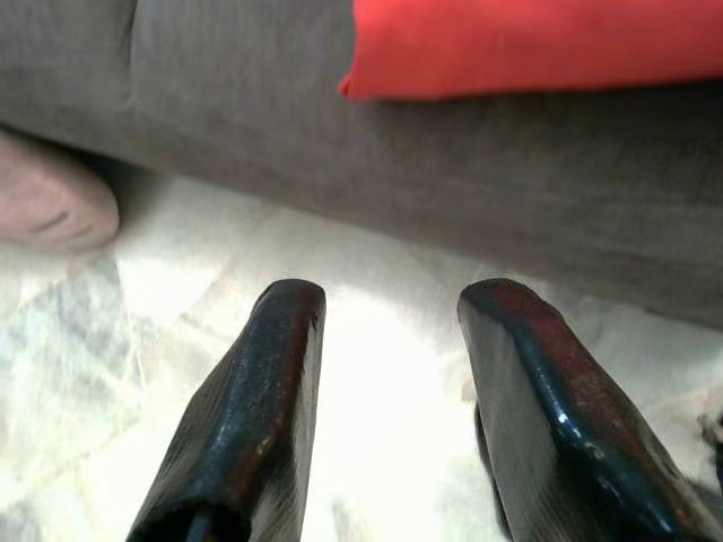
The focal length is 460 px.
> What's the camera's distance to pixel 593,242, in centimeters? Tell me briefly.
In this image, the depth of pixel 593,242 is roughly 27.9 centimeters.
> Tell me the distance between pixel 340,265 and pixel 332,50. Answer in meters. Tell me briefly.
A string stretched from pixel 340,265 to pixel 332,50 would measure 0.435 meters.
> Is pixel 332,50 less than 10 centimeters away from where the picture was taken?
No
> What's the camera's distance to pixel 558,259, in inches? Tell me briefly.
The range from the camera to pixel 558,259 is 12.4 inches.
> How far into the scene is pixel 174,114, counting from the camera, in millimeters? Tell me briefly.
Measured from the camera, pixel 174,114 is 353 millimeters away.
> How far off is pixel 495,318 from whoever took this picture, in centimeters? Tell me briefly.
The distance from the camera to pixel 495,318 is 8.1 centimeters.
